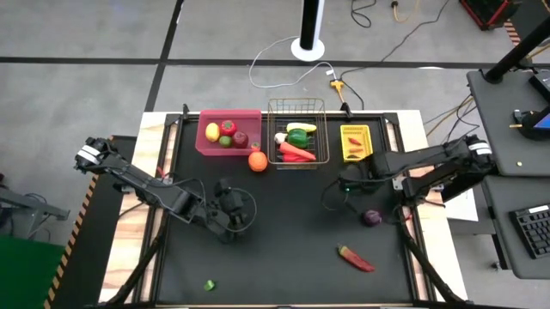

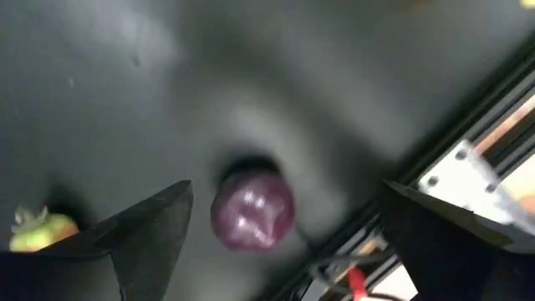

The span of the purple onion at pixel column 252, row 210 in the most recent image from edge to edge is six centimetres.
